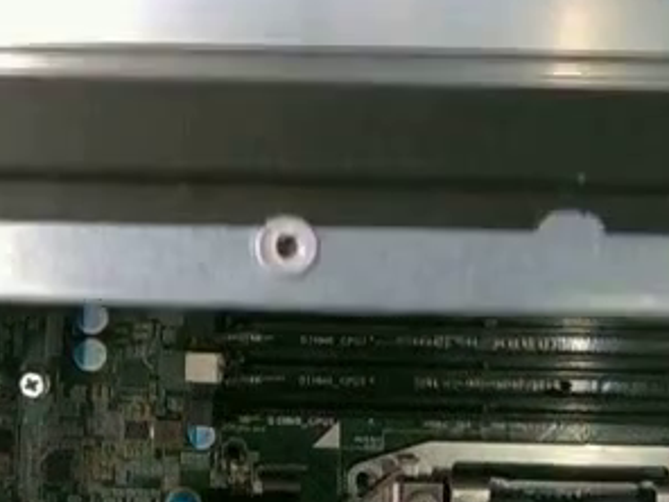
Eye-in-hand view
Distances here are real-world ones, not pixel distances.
Pixel (489,186) lies at a distance from pixel (150,143) of about 3 cm.
The actual distance between the case wall at (148,150) and pixel (514,222) is close to 3 cm.
The distance between the lens and pixel (489,186) is 8 cm.
